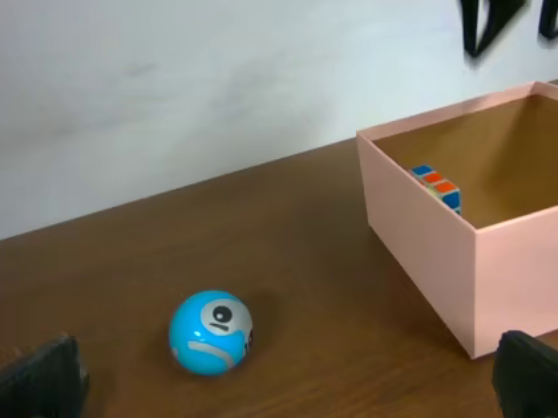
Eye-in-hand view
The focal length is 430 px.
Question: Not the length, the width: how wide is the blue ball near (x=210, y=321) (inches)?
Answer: 2.2 inches

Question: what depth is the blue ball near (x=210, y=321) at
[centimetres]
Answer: 28.8 centimetres

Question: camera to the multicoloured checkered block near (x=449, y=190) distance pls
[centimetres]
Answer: 36.5 centimetres

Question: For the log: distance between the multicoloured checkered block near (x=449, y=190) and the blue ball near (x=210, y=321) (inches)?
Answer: 8.7 inches

